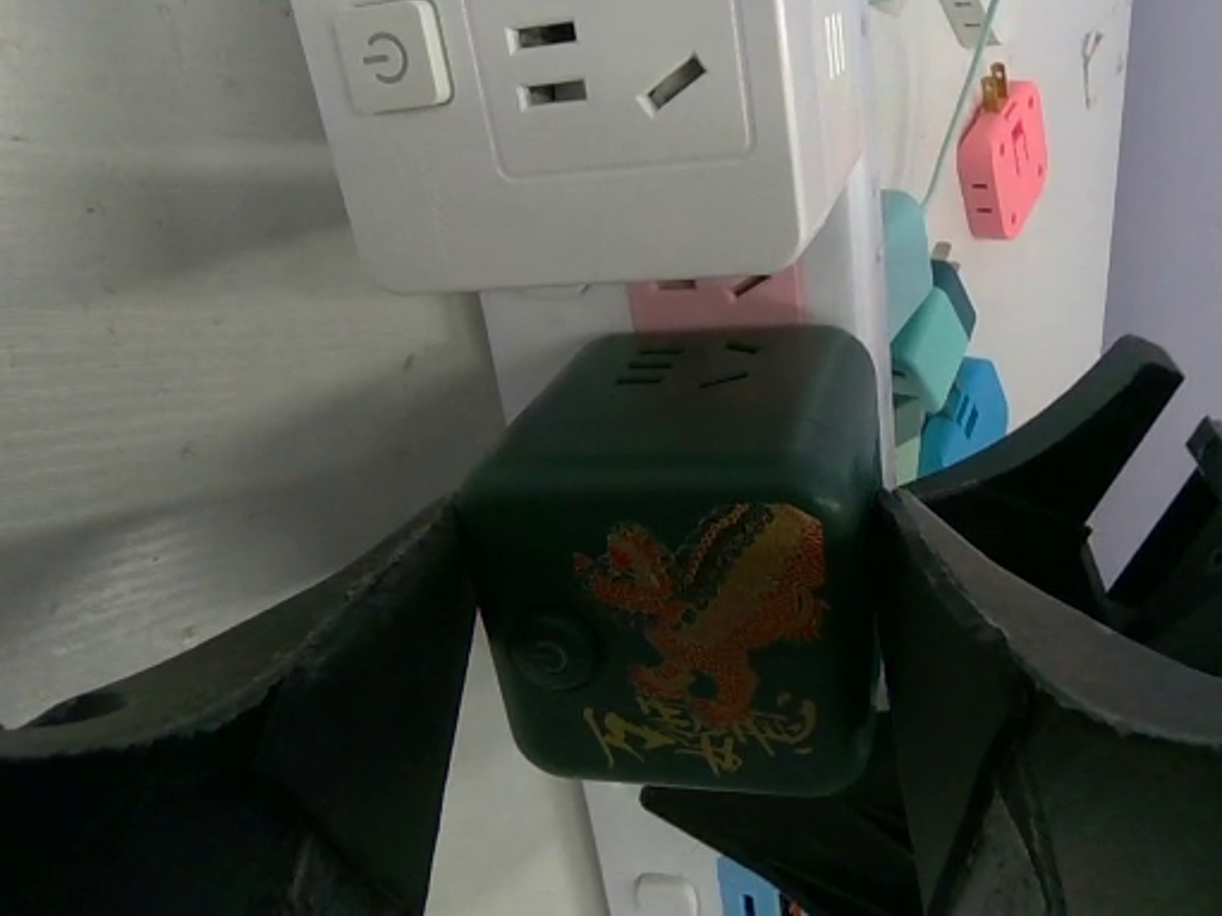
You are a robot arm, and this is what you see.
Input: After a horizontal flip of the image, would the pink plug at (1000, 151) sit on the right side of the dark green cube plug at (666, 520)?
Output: No
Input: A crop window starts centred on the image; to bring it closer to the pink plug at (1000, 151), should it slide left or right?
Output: Right
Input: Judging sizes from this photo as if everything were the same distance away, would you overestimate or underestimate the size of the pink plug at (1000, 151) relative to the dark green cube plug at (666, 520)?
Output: Underestimate
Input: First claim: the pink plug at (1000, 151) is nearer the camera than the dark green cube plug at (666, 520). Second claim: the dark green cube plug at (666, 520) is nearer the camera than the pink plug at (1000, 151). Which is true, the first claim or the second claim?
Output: The second claim
